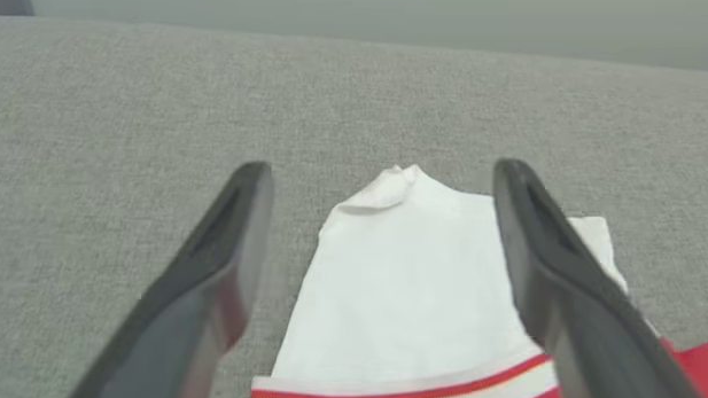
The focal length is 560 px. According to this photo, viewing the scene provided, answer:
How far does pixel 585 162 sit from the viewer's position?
1.013ft

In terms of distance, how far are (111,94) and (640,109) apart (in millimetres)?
323

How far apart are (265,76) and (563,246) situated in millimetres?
269

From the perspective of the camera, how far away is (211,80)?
0.32 meters

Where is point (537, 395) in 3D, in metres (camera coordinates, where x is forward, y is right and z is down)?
(0.214, 0.068, 0.072)

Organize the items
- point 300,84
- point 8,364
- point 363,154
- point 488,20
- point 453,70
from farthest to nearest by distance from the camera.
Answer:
point 488,20 > point 453,70 > point 300,84 > point 363,154 > point 8,364

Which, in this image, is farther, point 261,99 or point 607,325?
point 261,99

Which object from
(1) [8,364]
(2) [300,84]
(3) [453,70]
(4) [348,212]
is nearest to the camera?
(1) [8,364]

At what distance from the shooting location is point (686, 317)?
0.25 metres

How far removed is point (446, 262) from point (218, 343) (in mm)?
178

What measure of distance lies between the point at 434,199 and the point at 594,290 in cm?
19.5

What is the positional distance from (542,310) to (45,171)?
0.25m

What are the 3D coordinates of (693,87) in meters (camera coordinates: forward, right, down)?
(0.392, 0.245, -0.080)

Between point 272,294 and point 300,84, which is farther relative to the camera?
point 300,84

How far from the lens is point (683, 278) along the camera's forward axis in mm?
266

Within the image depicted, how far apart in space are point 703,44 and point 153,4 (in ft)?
2.06

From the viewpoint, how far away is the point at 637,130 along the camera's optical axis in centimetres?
33.9

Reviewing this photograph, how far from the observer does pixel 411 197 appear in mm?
268

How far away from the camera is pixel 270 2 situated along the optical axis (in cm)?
58.3

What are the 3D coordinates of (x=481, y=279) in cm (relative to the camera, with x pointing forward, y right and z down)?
(24.6, 5.5, 3.4)

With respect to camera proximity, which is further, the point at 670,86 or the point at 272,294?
the point at 670,86

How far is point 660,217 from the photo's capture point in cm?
28.9

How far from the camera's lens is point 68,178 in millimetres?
259
